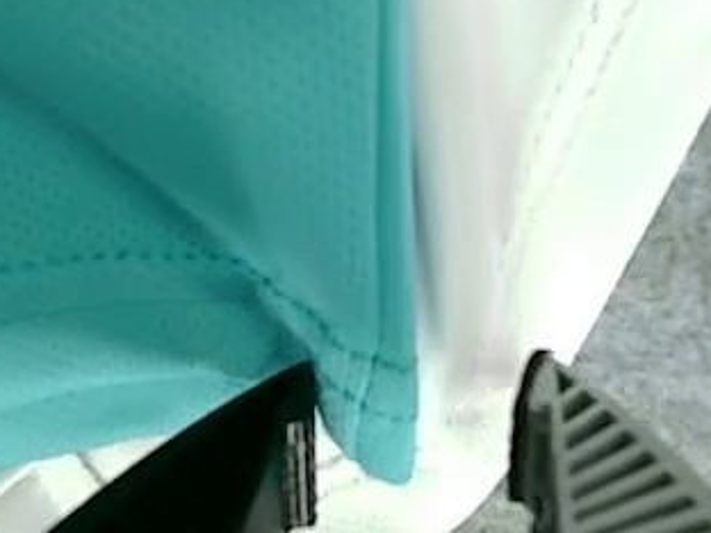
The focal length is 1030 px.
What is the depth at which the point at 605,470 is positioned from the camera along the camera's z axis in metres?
0.104

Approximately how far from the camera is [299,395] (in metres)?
0.127

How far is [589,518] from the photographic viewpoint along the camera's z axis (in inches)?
3.83

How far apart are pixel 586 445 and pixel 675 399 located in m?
0.045

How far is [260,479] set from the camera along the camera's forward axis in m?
0.110

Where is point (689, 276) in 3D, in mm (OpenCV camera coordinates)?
(45, 1, 140)

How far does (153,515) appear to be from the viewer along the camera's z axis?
10.1cm

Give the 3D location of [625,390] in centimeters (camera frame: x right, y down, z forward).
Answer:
(3.8, 1.7, 14.7)

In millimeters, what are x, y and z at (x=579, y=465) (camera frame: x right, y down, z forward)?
(22, 20, 105)

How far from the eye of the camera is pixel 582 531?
0.313 ft

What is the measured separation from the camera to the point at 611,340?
144 mm

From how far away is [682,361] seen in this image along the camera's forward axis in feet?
0.477

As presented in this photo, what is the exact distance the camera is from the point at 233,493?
0.349ft
